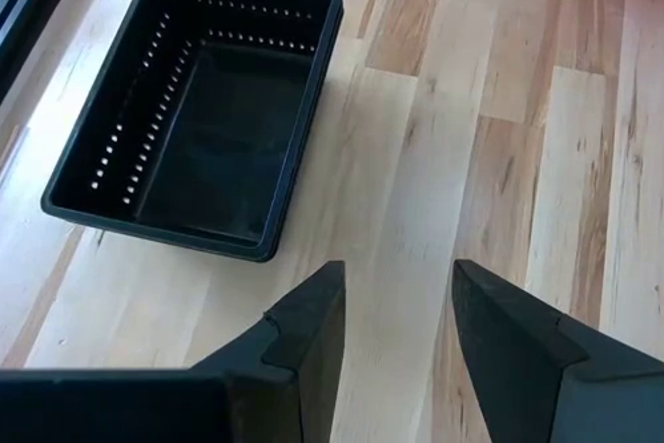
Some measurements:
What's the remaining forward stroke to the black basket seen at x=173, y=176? About 0.163 meters, forward only.
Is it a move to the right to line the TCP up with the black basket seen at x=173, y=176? No.
